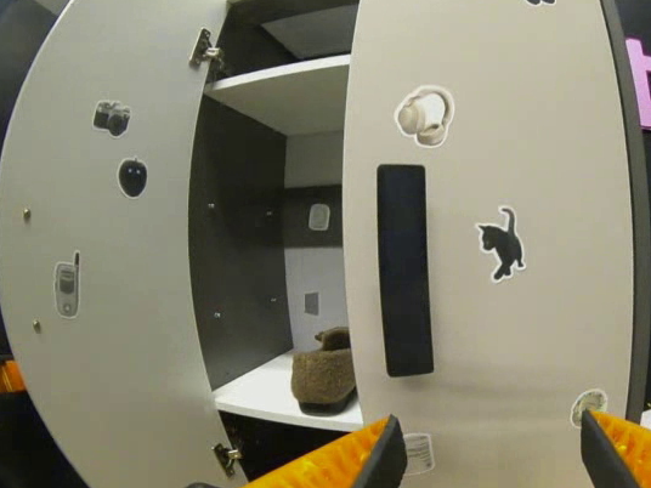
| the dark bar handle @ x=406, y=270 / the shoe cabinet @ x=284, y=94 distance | 34 cm |
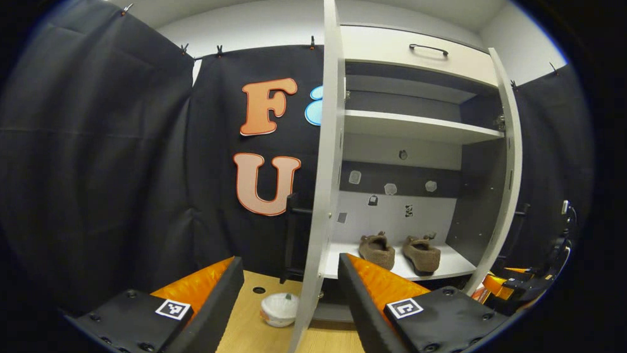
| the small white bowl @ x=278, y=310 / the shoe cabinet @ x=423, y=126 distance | 74 cm |
